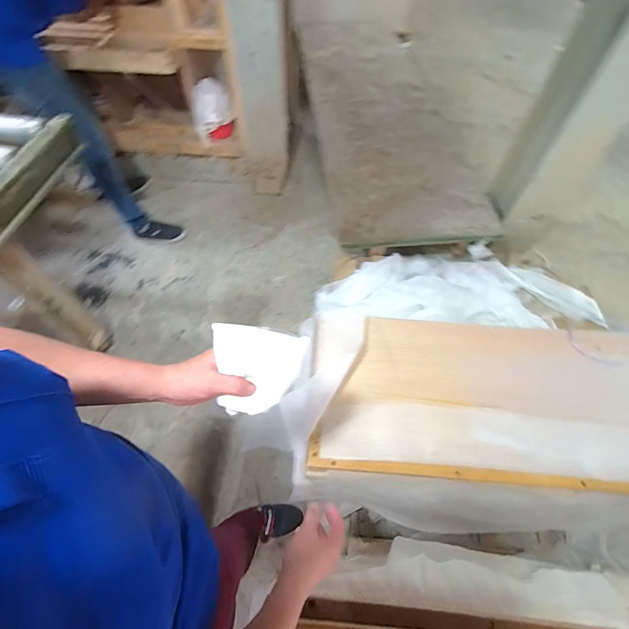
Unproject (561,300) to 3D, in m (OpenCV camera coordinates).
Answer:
(0.995, -0.056, 1.397)

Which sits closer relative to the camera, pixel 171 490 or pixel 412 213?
pixel 171 490

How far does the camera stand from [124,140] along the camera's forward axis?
1.880 meters

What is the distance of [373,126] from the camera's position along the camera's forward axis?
80.55 inches

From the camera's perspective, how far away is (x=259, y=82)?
1.625 meters

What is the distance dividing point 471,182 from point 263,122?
1.116 meters

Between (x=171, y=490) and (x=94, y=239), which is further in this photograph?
(x=94, y=239)

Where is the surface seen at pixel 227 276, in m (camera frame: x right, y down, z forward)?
(-0.424, -0.184, 1.688)

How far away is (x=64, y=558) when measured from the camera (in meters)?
0.200

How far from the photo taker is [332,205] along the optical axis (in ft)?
5.863

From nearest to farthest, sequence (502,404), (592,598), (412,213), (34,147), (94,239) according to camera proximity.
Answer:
(592,598) → (502,404) → (34,147) → (412,213) → (94,239)

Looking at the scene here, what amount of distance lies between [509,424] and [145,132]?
2.106 meters

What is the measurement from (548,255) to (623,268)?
328mm

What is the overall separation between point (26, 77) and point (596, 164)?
7.089 feet

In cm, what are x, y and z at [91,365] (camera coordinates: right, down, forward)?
(-23.9, 5.5, 37.3)

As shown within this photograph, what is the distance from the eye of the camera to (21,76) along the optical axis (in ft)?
4.099

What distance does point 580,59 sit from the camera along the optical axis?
1.256 m

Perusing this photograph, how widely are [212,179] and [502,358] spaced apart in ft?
5.982

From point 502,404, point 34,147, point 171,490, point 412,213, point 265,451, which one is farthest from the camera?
point 412,213

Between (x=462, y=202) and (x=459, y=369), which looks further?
(x=462, y=202)

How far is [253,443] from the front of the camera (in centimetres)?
103.3

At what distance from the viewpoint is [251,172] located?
2026mm

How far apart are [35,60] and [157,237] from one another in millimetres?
757
